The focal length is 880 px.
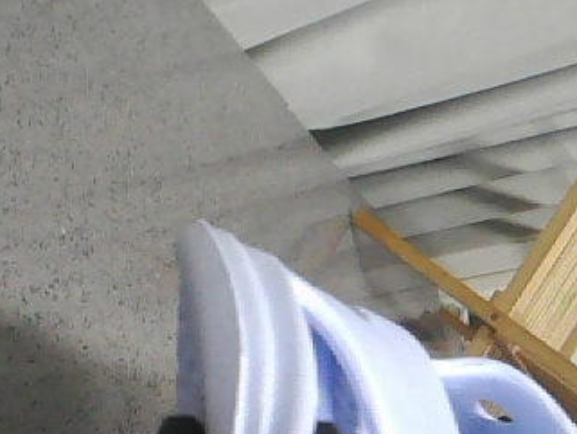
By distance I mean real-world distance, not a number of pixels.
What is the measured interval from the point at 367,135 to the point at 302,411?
2.850ft

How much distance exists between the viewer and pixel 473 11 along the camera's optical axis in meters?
0.753

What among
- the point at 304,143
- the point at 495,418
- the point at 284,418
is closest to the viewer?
the point at 284,418

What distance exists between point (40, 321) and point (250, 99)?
384 mm

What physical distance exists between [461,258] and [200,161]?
77.8 cm

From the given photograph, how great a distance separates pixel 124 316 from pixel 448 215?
776mm

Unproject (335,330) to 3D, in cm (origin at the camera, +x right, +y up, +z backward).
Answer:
(0.7, -1.8, -14.0)

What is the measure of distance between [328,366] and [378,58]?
0.676m

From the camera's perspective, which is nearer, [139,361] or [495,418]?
[495,418]

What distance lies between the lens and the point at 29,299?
38.1 centimetres

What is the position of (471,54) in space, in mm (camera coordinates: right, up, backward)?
(164, 145, -807)

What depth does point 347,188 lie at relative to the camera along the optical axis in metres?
0.990

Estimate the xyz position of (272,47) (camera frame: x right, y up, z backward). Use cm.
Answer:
(-1.4, 14.6, -76.8)

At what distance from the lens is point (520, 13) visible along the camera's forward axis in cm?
76.1

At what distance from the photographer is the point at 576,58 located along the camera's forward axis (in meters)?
0.829

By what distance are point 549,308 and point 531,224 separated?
0.208m

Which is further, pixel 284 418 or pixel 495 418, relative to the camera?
pixel 495 418

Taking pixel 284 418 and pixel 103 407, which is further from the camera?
pixel 103 407

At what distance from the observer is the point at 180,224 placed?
54.8cm

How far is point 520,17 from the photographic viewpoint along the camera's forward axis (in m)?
0.763

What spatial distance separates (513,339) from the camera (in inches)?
34.43

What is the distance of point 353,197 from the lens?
3.309ft

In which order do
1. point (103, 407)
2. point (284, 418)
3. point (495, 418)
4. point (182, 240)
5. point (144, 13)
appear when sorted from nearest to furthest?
1. point (284, 418)
2. point (182, 240)
3. point (495, 418)
4. point (103, 407)
5. point (144, 13)
